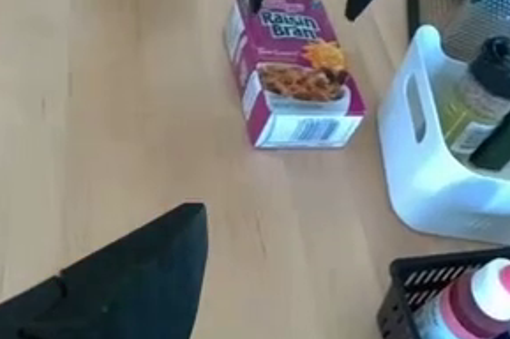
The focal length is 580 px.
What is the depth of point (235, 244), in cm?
34.6
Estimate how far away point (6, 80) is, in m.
0.353
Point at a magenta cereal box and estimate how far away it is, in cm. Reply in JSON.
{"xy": [300, 97], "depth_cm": 39.0}
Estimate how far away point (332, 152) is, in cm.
42.5
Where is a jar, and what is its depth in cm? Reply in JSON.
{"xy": [486, 92], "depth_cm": 39.4}
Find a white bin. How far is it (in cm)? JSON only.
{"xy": [457, 200], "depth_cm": 37.4}
